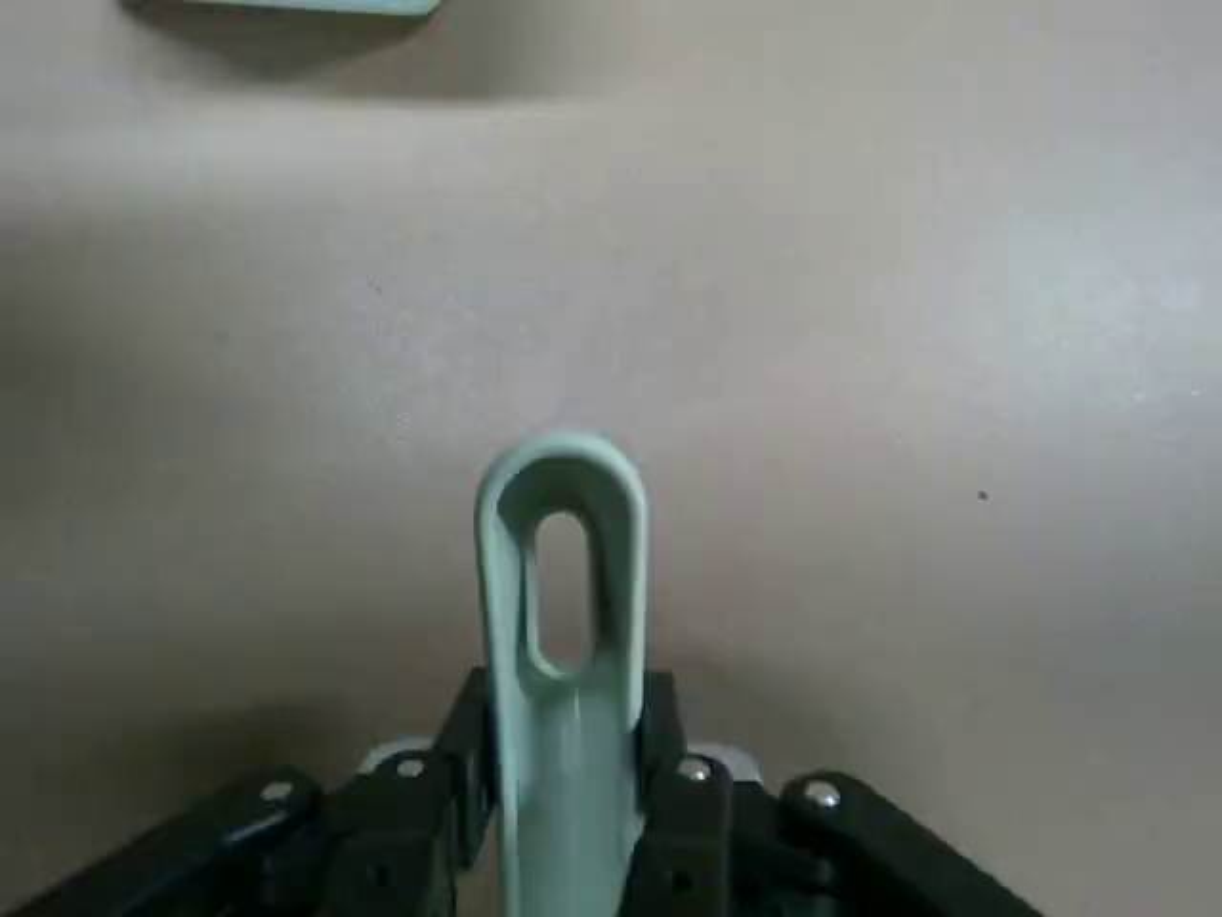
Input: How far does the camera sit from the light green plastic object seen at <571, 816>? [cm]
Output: 14.9 cm.
